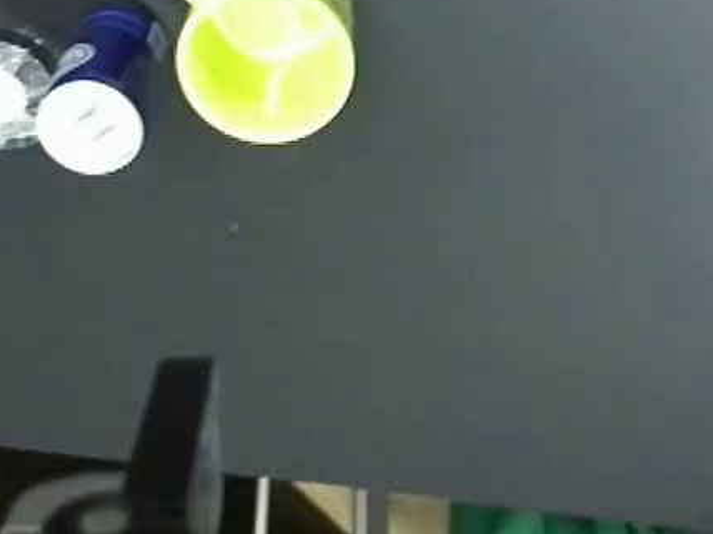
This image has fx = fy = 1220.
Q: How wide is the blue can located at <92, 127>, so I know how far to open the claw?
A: roughly 1.8 inches
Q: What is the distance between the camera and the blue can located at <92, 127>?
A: Depth: 24.2 inches.
